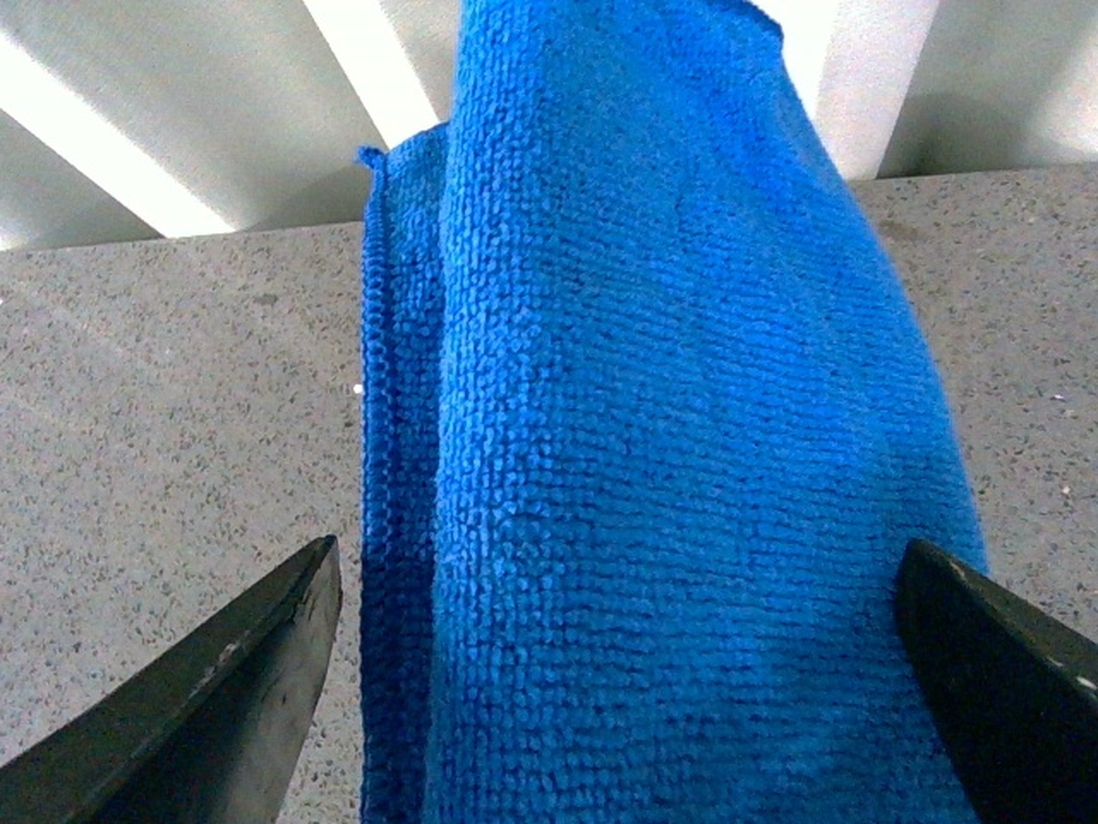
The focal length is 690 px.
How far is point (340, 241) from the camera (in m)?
0.340
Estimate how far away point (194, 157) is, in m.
0.322
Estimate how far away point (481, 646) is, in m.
0.076
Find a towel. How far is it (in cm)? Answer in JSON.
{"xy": [661, 447], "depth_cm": 9.1}
